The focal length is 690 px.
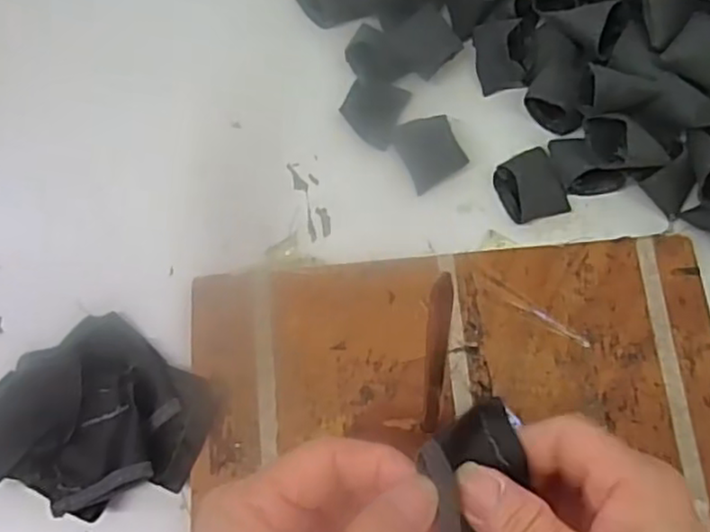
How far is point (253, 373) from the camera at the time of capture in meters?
0.36

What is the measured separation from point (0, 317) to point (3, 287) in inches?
0.71

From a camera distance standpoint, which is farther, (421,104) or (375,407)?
(421,104)

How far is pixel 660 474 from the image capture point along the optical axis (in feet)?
0.72

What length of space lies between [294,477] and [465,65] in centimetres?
28.9

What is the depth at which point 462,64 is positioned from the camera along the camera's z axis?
0.42 metres

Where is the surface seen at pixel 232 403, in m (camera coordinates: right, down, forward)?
(-0.062, 0.070, 0.358)

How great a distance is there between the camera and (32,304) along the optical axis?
1.293 ft

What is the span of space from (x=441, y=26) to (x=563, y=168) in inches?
4.59

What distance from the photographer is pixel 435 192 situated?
0.40 metres

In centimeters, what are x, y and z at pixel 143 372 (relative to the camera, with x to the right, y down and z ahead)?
(-11.0, 5.5, 36.6)

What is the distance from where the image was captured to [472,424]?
0.25 metres

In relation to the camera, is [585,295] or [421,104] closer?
[585,295]

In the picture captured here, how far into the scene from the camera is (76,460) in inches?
13.59

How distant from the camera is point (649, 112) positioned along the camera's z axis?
36.3cm

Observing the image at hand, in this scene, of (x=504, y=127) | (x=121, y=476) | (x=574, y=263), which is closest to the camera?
(x=121, y=476)

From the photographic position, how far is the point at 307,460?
8.85 inches

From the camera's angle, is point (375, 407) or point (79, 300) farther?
point (79, 300)

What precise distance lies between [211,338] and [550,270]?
0.606 ft

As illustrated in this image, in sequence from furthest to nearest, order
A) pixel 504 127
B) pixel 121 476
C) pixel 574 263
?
pixel 504 127 > pixel 574 263 > pixel 121 476

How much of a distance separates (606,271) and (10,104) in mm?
385

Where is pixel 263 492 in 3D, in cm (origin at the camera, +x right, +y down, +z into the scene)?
(-2.8, 7.0, 21.7)

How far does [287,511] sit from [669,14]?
32.2 centimetres
